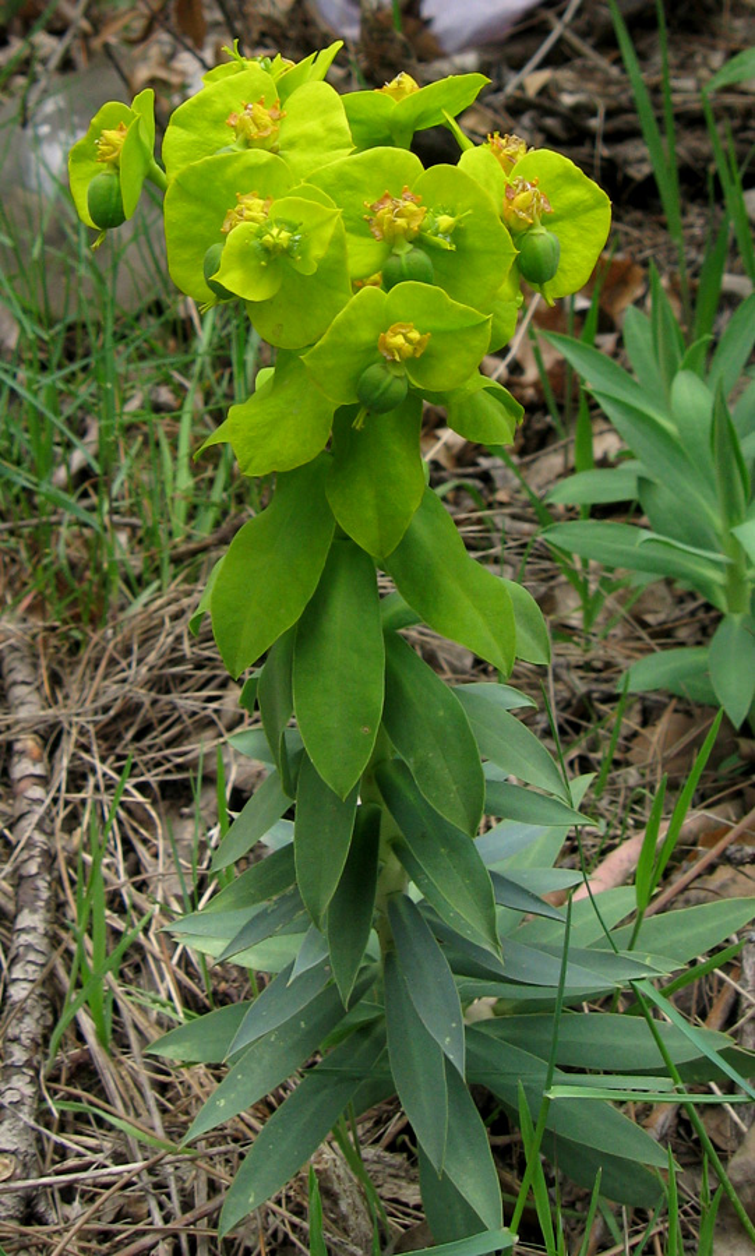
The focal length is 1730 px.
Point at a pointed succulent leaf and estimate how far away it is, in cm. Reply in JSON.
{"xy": [264, 564], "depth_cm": 28.2}
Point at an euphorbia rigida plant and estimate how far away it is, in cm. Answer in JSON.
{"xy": [346, 656], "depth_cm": 28.3}
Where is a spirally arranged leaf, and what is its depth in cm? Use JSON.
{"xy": [341, 667], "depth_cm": 28.3}
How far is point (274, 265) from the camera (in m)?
0.254
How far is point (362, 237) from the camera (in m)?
0.262
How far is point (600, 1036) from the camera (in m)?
0.330
